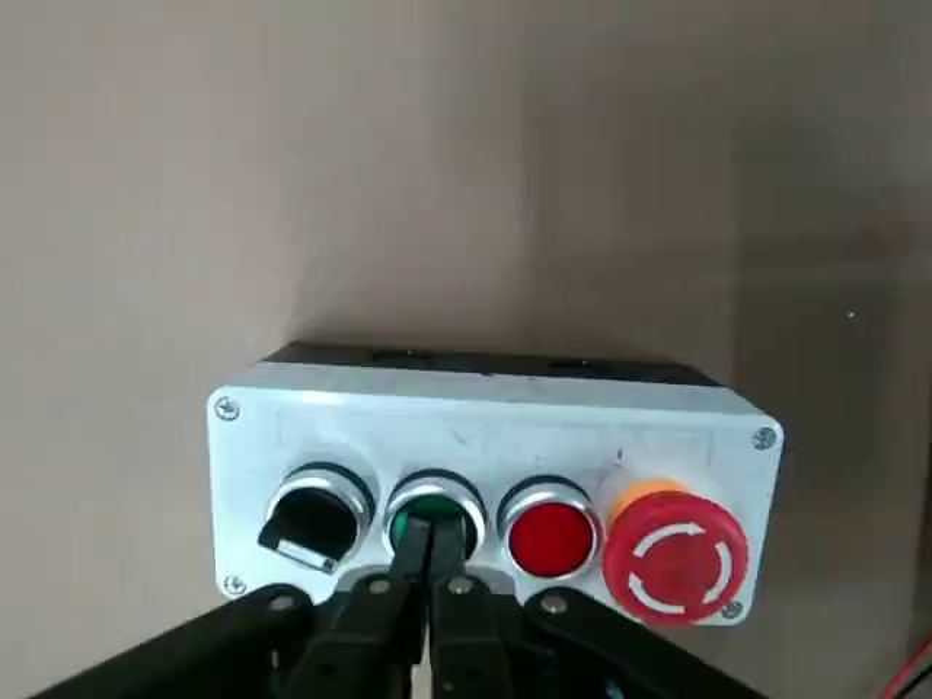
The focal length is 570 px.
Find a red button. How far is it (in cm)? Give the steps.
Pixel: (551, 532)
Opposite edges: (508, 540), (591, 540)
Span in pixels = 591 - 508 = 83 px
True span: about 2.3 cm
Distance = focal length * true span / span in pixels = 570 * 2.3 / 83 = 15.8 cm
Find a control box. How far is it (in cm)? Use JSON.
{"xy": [491, 501], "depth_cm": 16.6}
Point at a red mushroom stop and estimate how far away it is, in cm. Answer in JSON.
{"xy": [674, 549], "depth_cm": 14.8}
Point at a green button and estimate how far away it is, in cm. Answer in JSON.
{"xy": [434, 510], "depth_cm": 15.8}
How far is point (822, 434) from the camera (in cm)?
23.4
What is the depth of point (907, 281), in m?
0.220
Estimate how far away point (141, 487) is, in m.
0.239
